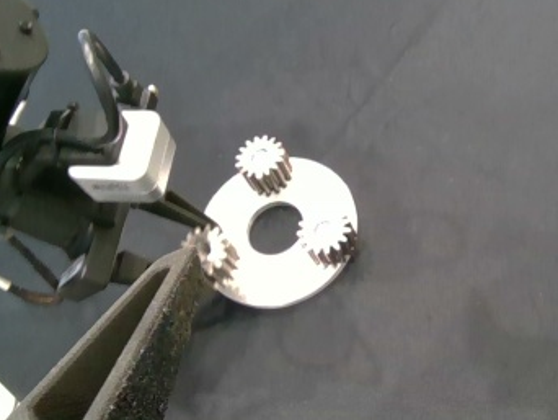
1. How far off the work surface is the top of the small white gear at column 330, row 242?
1.4 inches.
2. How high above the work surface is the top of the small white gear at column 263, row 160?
1.6 inches.
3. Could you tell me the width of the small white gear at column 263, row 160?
1.9 inches.
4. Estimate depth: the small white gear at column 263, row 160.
17.0 inches.
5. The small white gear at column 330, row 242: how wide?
1.7 inches.
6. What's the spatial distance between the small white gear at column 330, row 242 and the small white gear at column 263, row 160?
3.8 inches.
